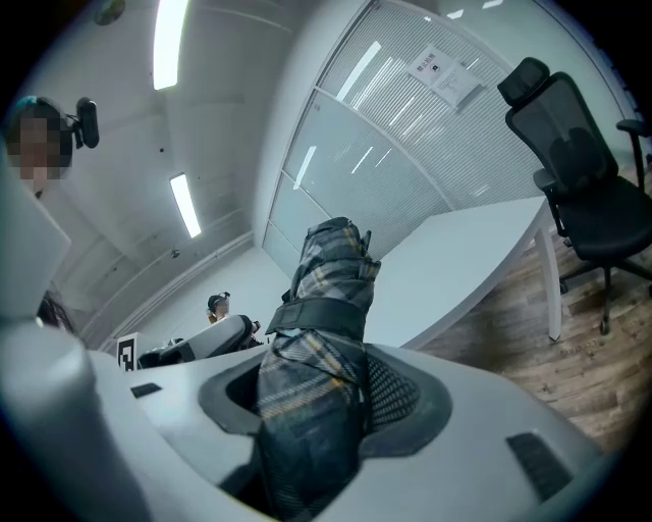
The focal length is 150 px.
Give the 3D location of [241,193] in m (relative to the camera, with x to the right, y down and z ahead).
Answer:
(-1.615, -1.313, 2.559)

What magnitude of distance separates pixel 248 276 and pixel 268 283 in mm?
456

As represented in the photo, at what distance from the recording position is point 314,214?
76.43 inches

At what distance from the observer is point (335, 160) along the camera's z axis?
1.374 metres

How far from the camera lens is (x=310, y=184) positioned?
5.604 feet

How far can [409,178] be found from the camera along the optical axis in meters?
1.103

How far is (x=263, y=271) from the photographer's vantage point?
316.4 cm

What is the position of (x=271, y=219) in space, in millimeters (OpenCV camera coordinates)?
(-971, -745, 2545)

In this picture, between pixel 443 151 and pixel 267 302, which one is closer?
pixel 443 151

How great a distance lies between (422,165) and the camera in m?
0.979

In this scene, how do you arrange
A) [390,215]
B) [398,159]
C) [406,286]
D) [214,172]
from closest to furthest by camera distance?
[406,286] < [398,159] < [390,215] < [214,172]

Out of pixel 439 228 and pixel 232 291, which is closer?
pixel 439 228

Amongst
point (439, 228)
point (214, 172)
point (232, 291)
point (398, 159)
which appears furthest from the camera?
point (232, 291)

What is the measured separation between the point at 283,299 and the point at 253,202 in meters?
1.983

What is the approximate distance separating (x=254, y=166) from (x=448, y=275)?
2660mm

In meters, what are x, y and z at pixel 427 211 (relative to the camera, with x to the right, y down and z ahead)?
(0.864, -0.439, 1.157)

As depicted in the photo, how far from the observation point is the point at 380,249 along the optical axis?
5.456 ft

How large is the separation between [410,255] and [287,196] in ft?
5.945

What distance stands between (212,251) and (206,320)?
57.23 inches

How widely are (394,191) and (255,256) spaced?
9.843 ft

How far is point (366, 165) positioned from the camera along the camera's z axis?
1.244 metres

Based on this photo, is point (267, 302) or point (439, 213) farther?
point (267, 302)

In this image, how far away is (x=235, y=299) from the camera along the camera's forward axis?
274.8 cm
